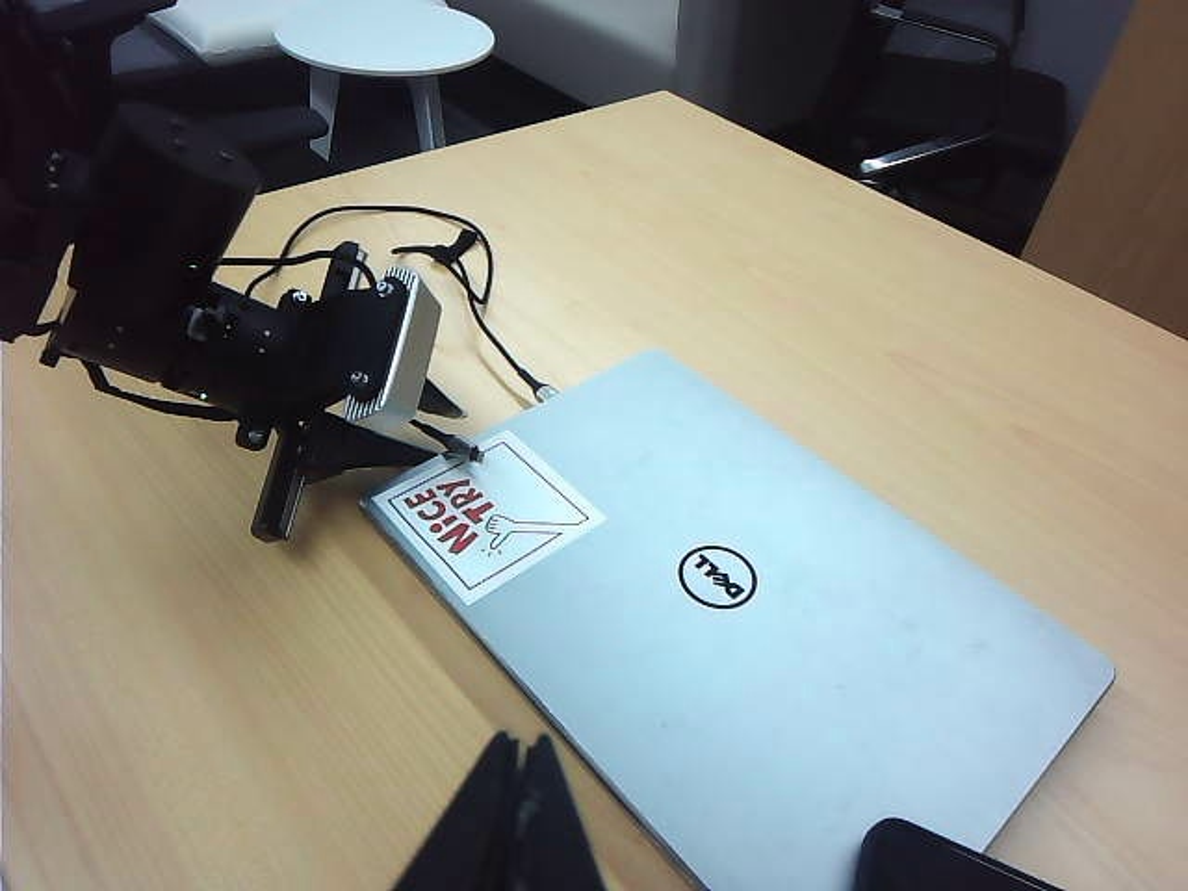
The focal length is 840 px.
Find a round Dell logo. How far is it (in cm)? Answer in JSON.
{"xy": [715, 574], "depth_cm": 43.2}
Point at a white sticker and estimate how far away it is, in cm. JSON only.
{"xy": [485, 520], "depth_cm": 44.7}
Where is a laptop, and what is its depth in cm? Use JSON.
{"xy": [782, 669], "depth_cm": 39.4}
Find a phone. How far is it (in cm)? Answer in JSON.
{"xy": [901, 858], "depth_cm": 32.2}
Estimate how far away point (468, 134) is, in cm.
259.5
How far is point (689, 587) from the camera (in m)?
0.42
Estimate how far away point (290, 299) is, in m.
0.44
